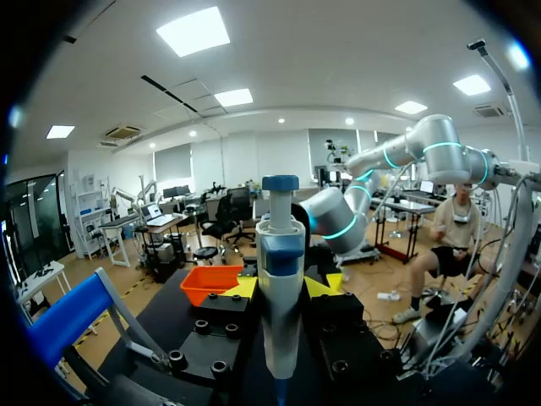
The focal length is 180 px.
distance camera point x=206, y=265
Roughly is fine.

~239 cm

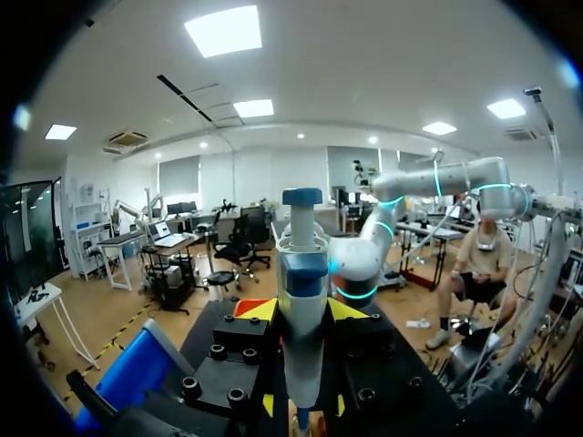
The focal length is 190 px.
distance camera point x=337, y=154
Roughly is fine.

~523 cm

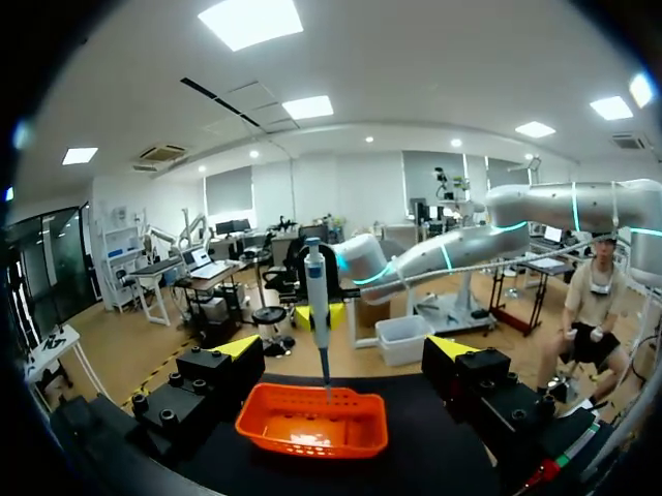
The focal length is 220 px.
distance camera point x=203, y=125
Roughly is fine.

~218 cm

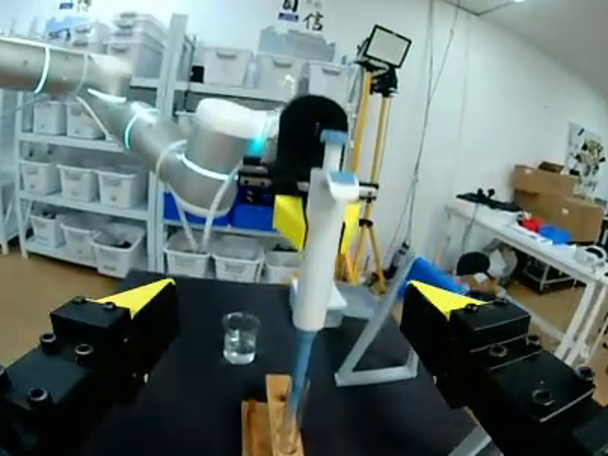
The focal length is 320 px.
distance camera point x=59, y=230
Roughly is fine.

~187 cm

